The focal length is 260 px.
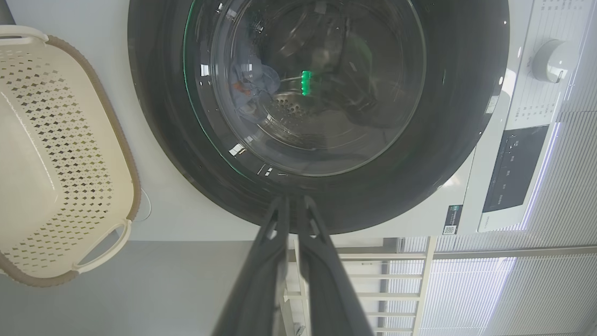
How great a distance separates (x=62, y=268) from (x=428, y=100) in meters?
0.552

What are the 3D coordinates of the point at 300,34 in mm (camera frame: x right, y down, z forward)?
(4, -204, 406)

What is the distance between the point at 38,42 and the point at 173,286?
2.405 ft

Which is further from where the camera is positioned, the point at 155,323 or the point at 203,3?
the point at 155,323

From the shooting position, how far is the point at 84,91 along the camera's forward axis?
1.351 feet

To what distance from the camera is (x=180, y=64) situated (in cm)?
38.1

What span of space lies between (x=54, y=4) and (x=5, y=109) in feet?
0.585

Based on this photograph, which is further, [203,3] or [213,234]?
[213,234]

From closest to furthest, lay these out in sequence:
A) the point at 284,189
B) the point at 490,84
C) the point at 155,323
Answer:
the point at 490,84 < the point at 284,189 < the point at 155,323

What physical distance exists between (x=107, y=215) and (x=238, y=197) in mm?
233

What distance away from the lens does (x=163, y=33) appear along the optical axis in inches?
14.47

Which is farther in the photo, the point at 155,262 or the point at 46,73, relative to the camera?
the point at 155,262

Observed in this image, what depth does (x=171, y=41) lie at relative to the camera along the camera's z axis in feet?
1.219

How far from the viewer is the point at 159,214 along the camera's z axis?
512 mm

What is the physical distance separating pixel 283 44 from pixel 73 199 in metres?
0.453

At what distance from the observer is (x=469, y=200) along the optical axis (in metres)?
0.443

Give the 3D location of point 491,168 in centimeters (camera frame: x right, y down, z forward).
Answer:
(31.5, 0.0, 42.3)

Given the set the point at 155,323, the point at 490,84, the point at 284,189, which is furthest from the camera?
the point at 155,323

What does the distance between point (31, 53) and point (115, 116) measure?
0.130 m

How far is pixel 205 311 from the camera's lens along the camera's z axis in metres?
0.998

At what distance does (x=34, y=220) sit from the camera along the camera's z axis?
0.410 m

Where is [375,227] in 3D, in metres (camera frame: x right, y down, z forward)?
(0.138, 0.108, 0.474)

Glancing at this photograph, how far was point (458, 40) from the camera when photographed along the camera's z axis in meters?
0.321
